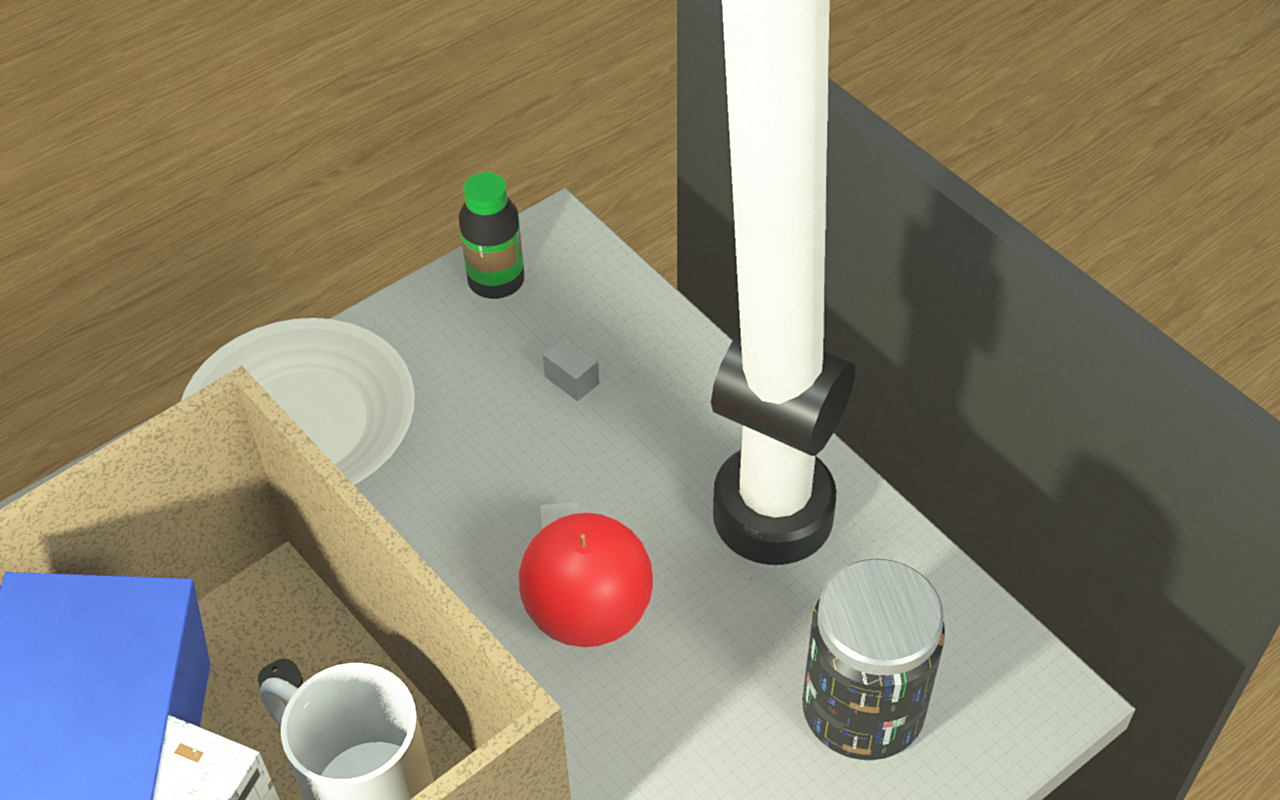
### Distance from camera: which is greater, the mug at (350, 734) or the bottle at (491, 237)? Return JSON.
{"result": "bottle"}

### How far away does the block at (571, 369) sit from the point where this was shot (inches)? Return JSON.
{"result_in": 46.1}

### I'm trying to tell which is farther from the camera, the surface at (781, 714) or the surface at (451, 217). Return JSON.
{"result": "surface at (451, 217)"}

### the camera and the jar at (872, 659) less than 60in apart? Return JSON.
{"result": true}

